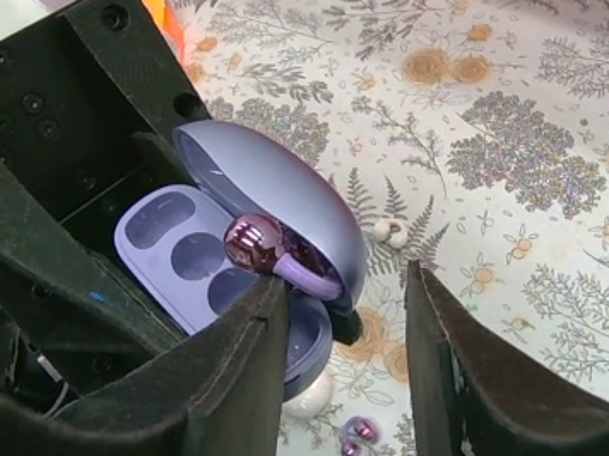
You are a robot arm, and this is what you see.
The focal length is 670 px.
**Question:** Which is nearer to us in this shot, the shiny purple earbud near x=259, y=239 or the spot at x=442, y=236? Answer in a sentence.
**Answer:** The shiny purple earbud near x=259, y=239 is the nearer one.

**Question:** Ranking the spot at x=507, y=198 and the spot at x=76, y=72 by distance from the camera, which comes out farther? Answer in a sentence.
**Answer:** The spot at x=507, y=198, it's more distant.

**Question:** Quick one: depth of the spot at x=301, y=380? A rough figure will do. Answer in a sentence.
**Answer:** The spot at x=301, y=380 sits about 0.16 m away.

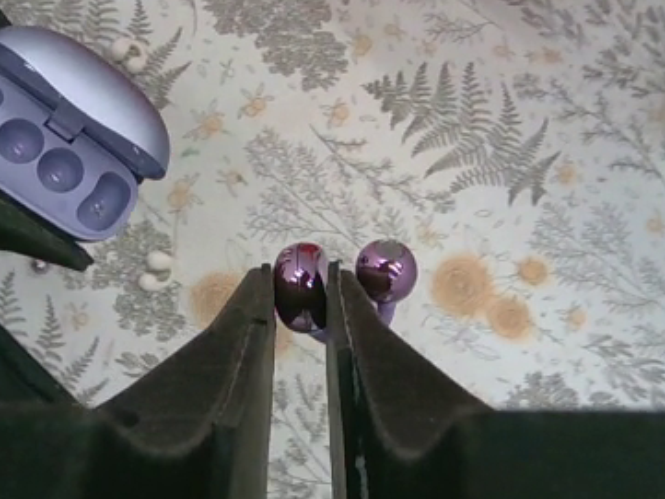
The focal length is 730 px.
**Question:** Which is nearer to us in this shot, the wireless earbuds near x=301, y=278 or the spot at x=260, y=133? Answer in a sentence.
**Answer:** The wireless earbuds near x=301, y=278 is the nearer one.

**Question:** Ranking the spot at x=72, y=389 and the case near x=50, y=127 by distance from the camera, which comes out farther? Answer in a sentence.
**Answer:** The spot at x=72, y=389, it's more distant.

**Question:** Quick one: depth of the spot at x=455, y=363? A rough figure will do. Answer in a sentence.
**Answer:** The spot at x=455, y=363 sits about 0.52 m away.

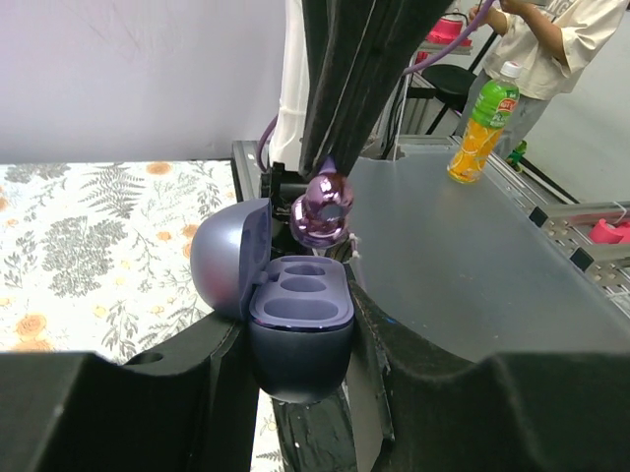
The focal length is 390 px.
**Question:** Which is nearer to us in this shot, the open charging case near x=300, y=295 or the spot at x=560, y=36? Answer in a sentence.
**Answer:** The open charging case near x=300, y=295 is the nearer one.

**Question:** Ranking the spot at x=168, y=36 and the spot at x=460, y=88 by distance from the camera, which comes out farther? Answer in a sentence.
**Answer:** The spot at x=460, y=88, it's more distant.

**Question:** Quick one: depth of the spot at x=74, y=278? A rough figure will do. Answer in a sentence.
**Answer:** The spot at x=74, y=278 sits about 0.47 m away.

